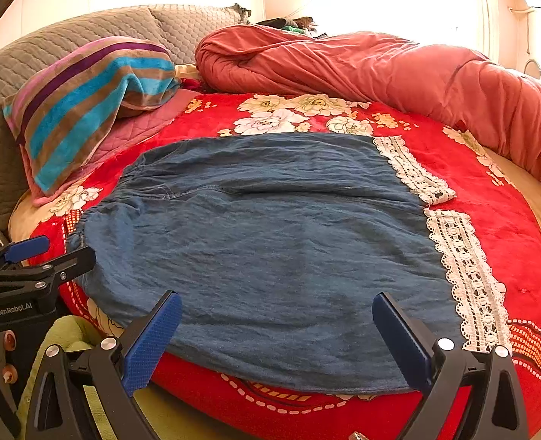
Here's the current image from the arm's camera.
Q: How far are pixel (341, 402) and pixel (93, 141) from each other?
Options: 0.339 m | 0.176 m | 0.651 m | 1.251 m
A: 0.651 m
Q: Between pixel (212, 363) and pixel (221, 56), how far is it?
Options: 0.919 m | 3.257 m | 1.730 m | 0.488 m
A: 0.919 m
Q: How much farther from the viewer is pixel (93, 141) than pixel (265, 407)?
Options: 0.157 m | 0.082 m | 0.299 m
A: 0.299 m
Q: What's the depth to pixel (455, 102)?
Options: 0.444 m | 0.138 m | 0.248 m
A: 0.444 m
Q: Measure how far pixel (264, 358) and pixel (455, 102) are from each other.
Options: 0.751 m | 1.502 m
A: 0.751 m
